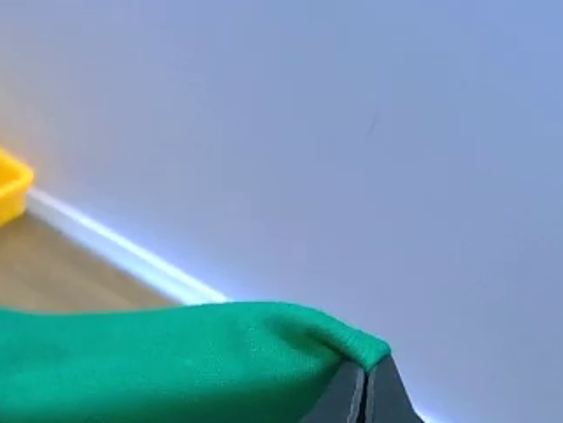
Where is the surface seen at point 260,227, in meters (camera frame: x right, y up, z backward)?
(-0.022, -0.019, -0.793)

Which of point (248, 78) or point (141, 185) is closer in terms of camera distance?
point (248, 78)

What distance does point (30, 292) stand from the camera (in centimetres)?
84.2

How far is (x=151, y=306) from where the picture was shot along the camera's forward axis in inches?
34.69

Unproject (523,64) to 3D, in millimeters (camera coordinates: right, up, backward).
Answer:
(192, 118, -541)

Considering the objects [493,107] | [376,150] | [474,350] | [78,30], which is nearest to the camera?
[493,107]

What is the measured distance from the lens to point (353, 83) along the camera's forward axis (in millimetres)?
637

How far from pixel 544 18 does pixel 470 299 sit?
28.8 centimetres

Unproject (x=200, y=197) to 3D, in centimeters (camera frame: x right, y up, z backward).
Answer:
(-9.0, 1.4, -82.2)

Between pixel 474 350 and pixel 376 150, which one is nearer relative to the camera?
pixel 376 150

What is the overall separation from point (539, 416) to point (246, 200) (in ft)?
1.310

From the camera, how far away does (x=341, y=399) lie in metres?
0.113

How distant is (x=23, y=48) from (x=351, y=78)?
0.416 metres

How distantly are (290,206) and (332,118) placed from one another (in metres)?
0.125

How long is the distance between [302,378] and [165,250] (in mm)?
754

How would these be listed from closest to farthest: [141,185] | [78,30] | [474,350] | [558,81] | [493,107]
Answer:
[558,81] < [493,107] < [474,350] < [78,30] < [141,185]

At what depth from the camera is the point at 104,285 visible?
867 mm

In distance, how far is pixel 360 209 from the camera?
70.3 cm

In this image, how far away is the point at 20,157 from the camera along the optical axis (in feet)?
3.174

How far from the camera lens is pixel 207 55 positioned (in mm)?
712

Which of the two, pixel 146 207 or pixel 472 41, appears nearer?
pixel 472 41

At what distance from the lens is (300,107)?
0.683 meters

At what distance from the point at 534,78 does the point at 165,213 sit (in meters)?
0.482
